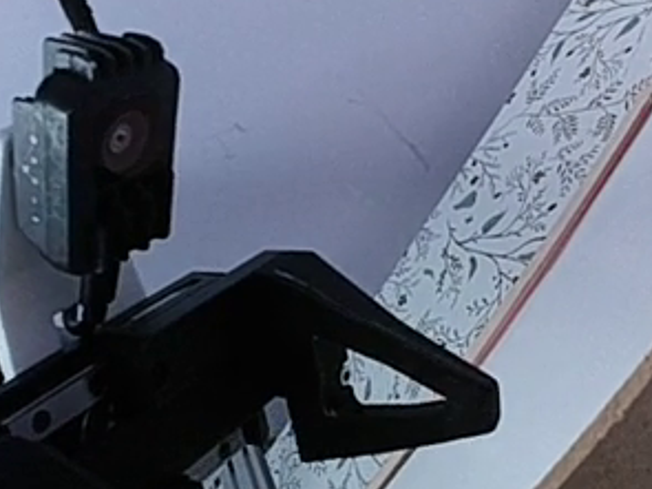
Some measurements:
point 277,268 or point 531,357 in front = point 277,268
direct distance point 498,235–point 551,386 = 18.3 centimeters
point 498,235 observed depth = 65.2 centimeters
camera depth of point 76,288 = 19.4 centimeters
